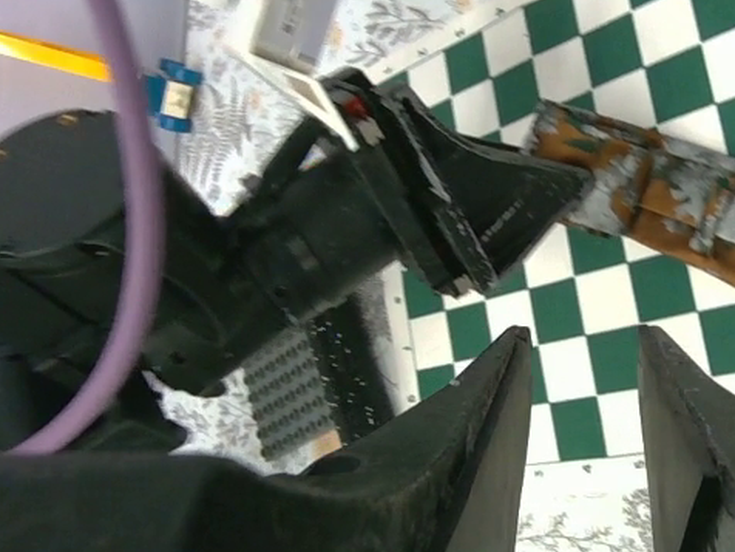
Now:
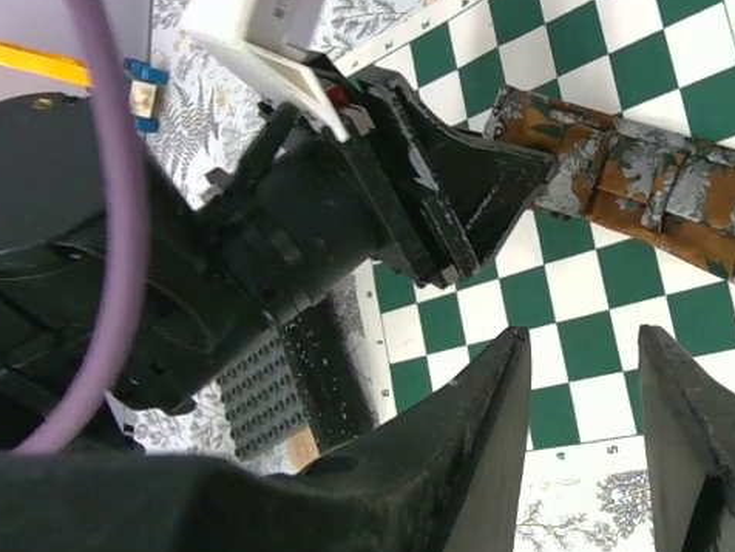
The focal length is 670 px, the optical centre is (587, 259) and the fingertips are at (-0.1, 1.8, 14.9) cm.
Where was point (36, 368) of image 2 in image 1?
[80, 357]
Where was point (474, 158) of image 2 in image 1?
[496, 171]
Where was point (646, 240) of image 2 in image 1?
[686, 260]
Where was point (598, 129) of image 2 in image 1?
[639, 145]
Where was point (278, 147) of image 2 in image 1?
[305, 154]
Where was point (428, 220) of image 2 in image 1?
[440, 229]
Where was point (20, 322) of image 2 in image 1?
[63, 316]
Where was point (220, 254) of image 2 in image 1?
[241, 256]
